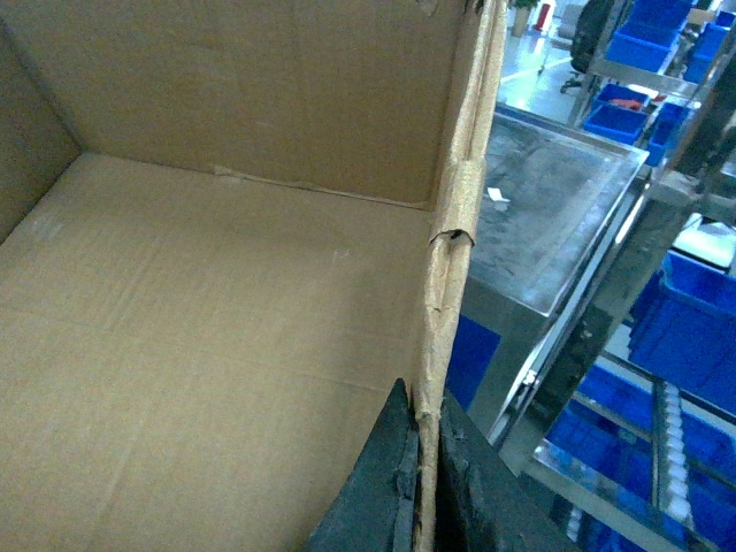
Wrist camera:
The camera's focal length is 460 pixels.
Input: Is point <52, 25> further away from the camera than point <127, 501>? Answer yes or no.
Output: Yes.
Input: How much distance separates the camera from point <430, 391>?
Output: 0.086 m.
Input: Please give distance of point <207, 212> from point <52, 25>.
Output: 0.143 m.
